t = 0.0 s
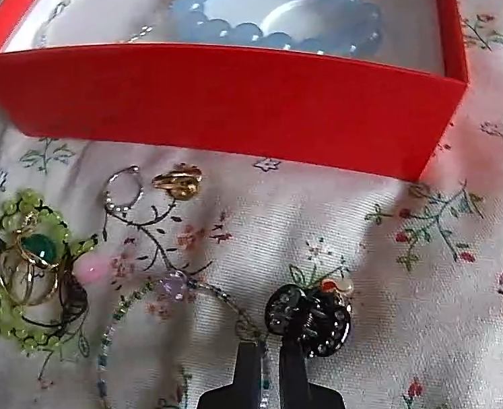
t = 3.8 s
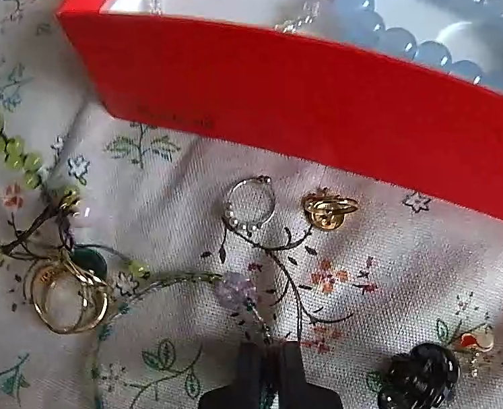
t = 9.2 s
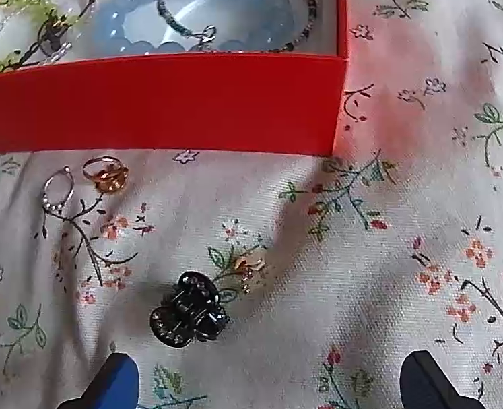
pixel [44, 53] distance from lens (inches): 6.0
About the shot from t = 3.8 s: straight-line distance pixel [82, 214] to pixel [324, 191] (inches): 3.3
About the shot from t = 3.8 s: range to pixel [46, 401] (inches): 4.5
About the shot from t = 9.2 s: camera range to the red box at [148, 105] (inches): 5.5
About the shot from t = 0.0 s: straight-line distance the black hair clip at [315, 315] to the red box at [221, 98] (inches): 2.9
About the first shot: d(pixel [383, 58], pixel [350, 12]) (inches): 1.0
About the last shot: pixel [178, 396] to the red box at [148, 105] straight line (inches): 4.0
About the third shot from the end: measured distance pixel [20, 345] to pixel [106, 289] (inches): 1.8
